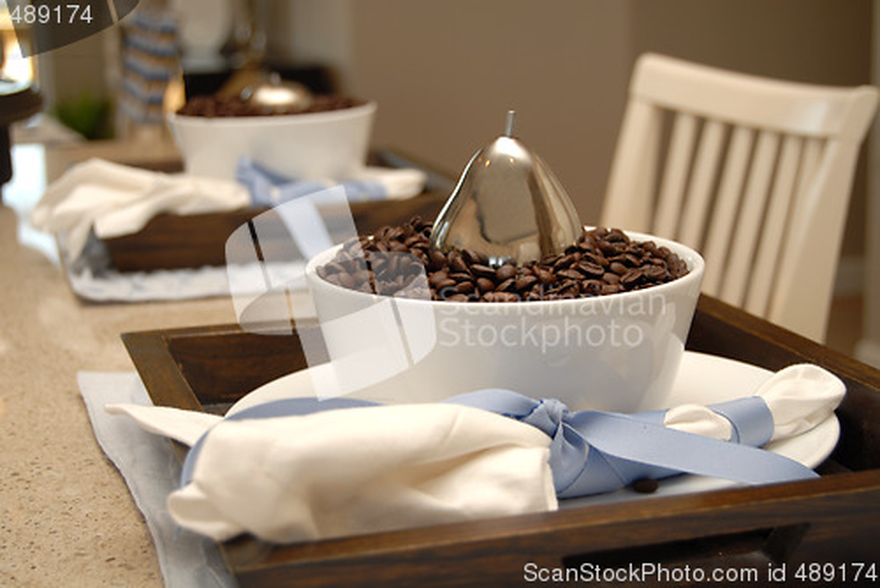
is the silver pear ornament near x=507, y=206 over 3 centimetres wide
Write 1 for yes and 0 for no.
1
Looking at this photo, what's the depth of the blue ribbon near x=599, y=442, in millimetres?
701 millimetres
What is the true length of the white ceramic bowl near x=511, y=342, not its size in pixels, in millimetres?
152 millimetres
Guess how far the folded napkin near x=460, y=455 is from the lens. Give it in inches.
26.7 inches
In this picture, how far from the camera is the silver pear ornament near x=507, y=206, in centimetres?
78.1 centimetres
